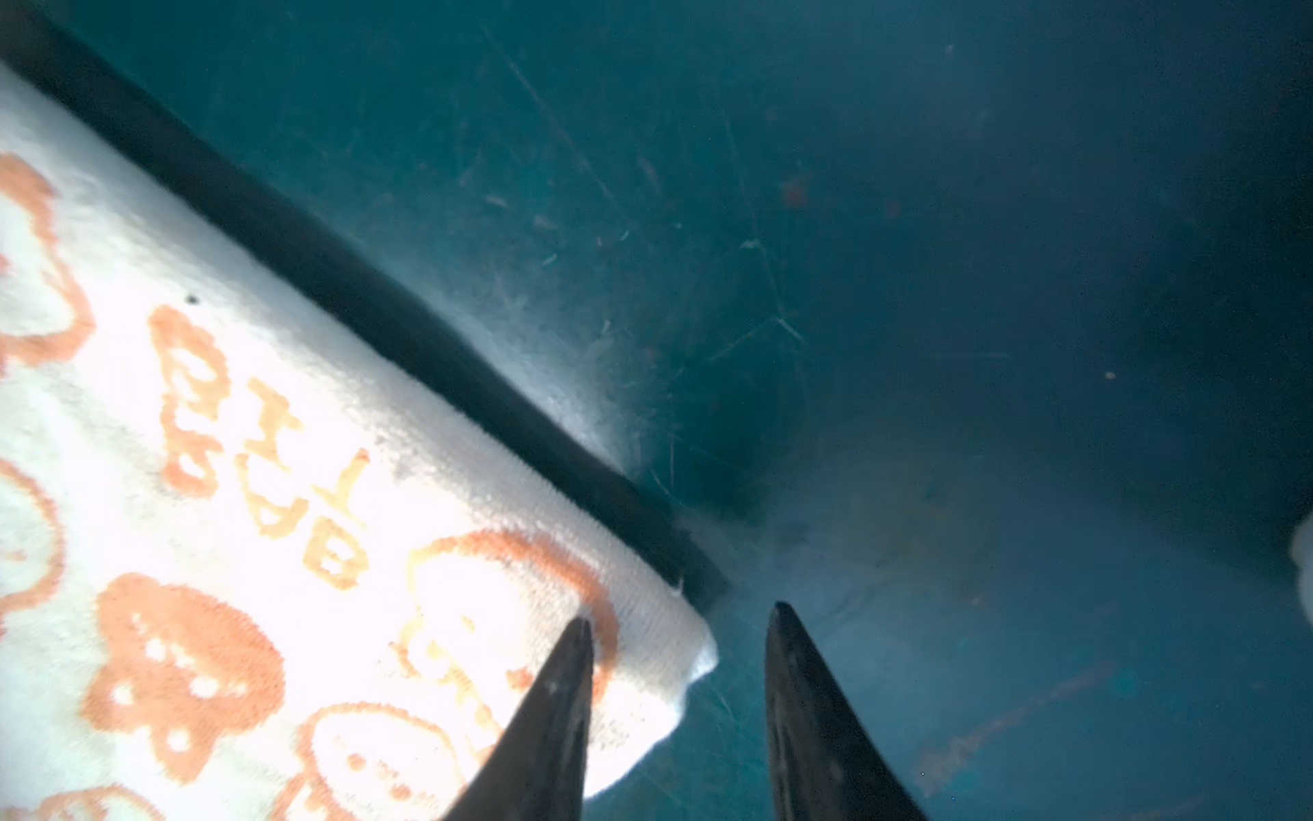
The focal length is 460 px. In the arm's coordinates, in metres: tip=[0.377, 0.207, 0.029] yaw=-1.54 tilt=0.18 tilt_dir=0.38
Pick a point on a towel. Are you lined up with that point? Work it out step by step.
Towel: pixel (298, 577)
Where the gripper would land: (655, 615)
Error right in the image ≈ -0.082 m
Error up in the image ≈ 0.006 m
Image right, in the arm's axes = (cos(yaw), sin(yaw)) = (cos(-1.54), sin(-1.54)) = (0.031, -1.000)
Image up, in the arm's axes = (-sin(yaw), cos(yaw)) = (1.000, 0.031)
Move = error right · image right + error up · image up = -0.082 · (0.031, -1.000) + 0.006 · (1.000, 0.031) = (0.003, 0.082) m
New position = tip + move = (0.377, 0.207) + (0.003, 0.082) = (0.380, 0.289) m
Distance to move = √(0.003² + 0.082²) = 0.082 m
Lined up (within 0.02 m)? 0.082 ≥ 0.02, so no
